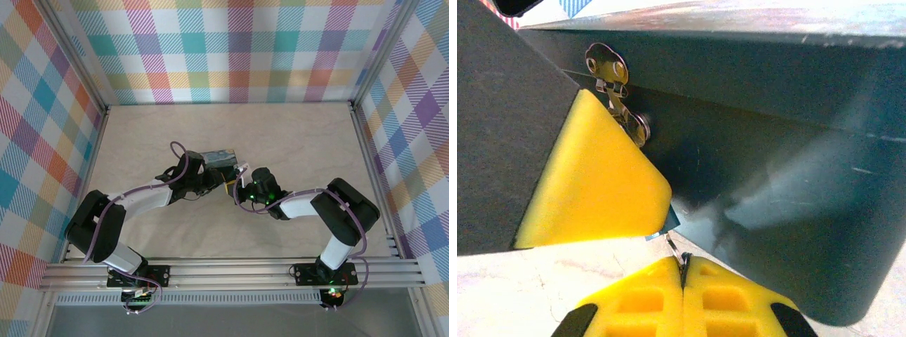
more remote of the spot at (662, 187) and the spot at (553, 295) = the spot at (553, 295)
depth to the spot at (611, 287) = 7.2 cm
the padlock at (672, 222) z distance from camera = 9.2 cm
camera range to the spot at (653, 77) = 7.4 cm
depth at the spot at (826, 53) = 4.4 cm
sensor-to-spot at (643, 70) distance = 7.5 cm
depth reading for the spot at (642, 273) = 7.9 cm
